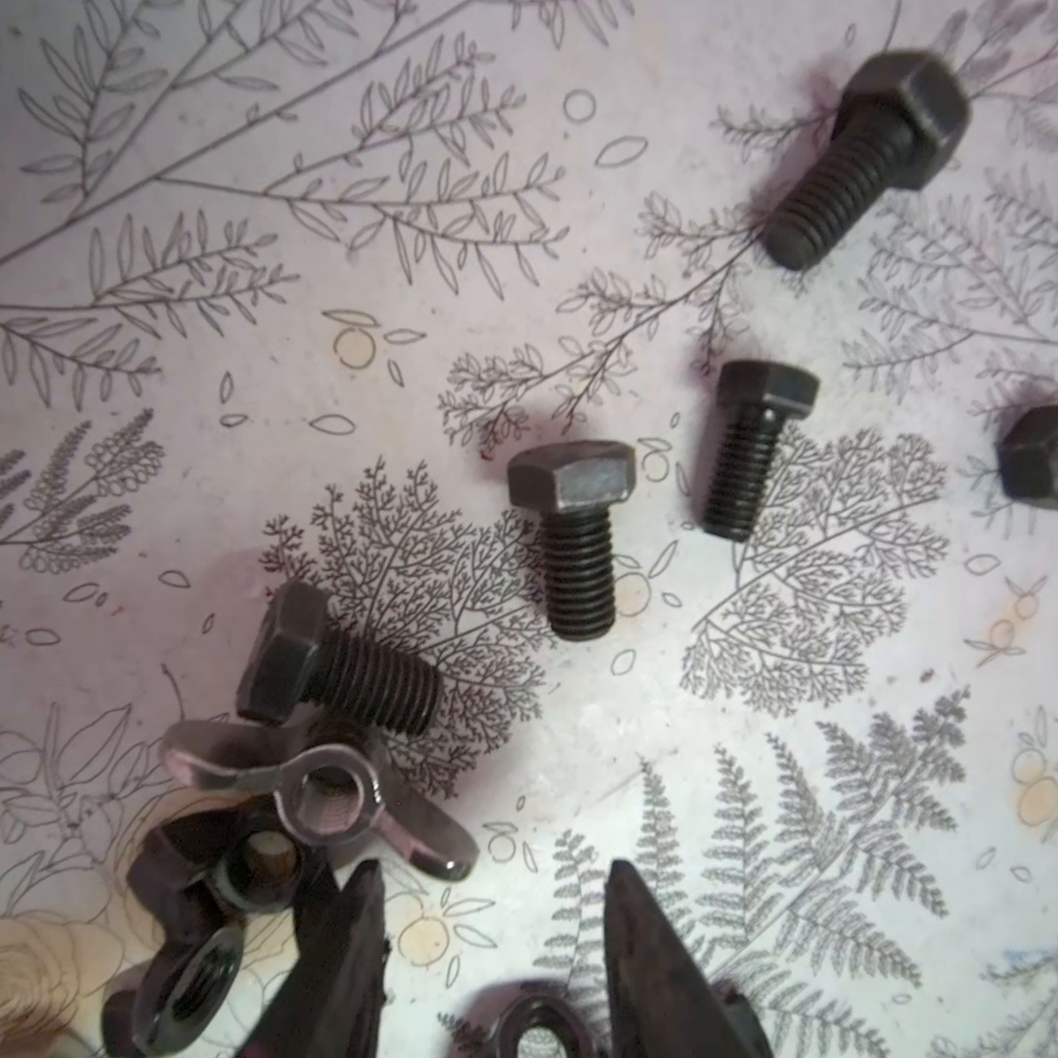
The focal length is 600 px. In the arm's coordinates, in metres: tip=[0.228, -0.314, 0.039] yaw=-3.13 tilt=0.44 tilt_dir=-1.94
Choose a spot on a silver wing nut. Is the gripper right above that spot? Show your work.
Silver wing nut: pixel (316, 795)
Going straight down, the gripper lands at: (477, 841)
Gap right in the picture ≈ -0.028 m
Gap up in the picture ≈ 0.009 m
Picture right, in the arm's axes = (cos(yaw), sin(yaw)) = (cos(-3.13), sin(-3.13)) = (-1.000, -0.012)
Picture up, in the arm's axes = (-sin(yaw), cos(yaw)) = (0.012, -1.000)
Move = gap right * picture right + gap up * picture up = -0.028 * (-1.000, -0.012) + 0.009 * (0.012, -1.000) = (0.028, -0.009) m
New position = tip + move = (0.228, -0.314) + (0.028, -0.009) = (0.256, -0.323) m
Length of the move = sqrt(0.028^2 + (-0.009)^2) = 0.029 m
Lined up (within 0.02 m)? 0.029 >= 0.02, so no
